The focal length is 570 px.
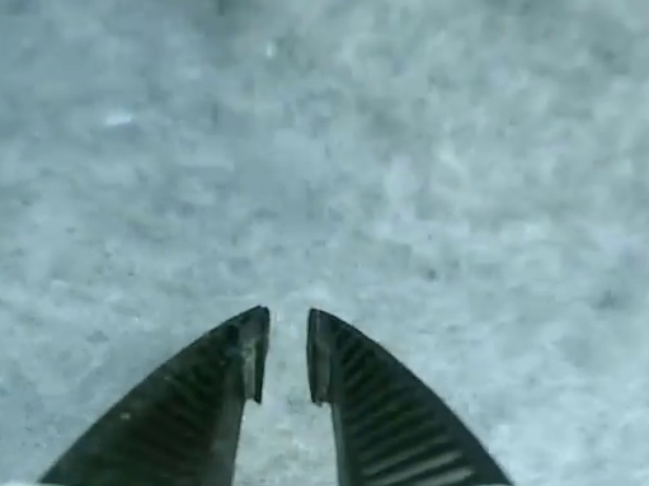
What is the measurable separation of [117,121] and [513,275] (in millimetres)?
97

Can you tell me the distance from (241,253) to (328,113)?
39 millimetres

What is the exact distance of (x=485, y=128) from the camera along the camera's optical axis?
0.398 ft

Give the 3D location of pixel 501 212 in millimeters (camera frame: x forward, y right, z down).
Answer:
(129, 40, -7)

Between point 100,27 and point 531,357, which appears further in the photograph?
point 531,357

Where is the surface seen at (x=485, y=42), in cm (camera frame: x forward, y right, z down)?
(11.4, 3.2, -4.0)

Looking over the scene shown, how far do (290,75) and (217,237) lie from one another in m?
0.04

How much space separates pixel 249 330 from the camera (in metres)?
0.12

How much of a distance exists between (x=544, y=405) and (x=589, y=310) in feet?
0.10

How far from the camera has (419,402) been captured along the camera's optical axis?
0.10m

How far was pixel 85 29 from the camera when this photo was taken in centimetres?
11.6

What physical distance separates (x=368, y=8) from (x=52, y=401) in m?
0.13

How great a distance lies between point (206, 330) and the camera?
0.14 meters

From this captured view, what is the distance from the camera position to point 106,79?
120 mm

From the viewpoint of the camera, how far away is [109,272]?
0.14 m

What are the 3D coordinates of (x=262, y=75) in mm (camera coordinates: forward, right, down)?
(118, -13, -35)

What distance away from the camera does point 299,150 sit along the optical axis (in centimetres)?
12.4

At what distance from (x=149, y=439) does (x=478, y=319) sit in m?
0.08

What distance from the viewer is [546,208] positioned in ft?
0.42

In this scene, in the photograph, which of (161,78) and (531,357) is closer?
(161,78)
